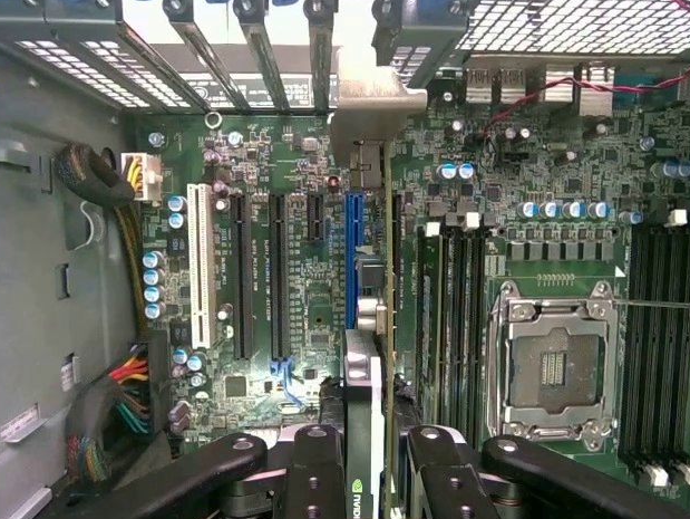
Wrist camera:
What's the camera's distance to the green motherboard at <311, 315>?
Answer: 24.5 centimetres
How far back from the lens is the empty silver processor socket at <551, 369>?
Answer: 25.2 centimetres
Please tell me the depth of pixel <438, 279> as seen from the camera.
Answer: 24.0 centimetres
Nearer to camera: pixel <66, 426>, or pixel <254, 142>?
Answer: Pixel <66, 426>
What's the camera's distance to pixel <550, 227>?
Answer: 24.7 centimetres
